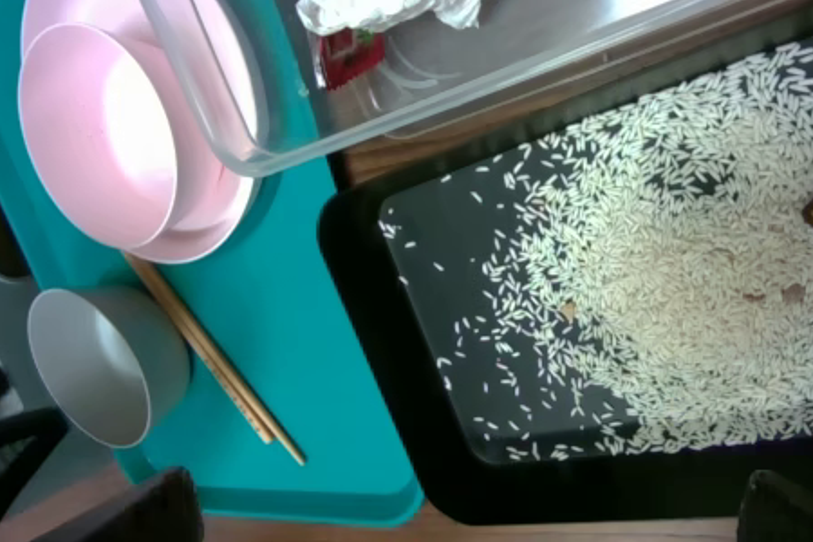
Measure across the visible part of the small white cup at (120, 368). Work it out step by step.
True size ≈ 12.2 cm
Endpoints: (43, 292), (165, 413)
Size in pixels = √((165 - 43)² + (413 - 292)²) = 172 px
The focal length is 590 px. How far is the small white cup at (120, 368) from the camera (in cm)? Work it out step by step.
Distance from the camera = focal length × true size / size in pixels = 590 × 12.2 / 172 = 41.8 cm
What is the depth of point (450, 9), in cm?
24.3
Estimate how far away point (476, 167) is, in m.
0.28
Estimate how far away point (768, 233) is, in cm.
23.9
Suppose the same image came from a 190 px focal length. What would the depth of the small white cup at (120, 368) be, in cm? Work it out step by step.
Distance from the camera = focal length × true size / size in pixels = 190 × 12.2 / 172 = 13.5 cm
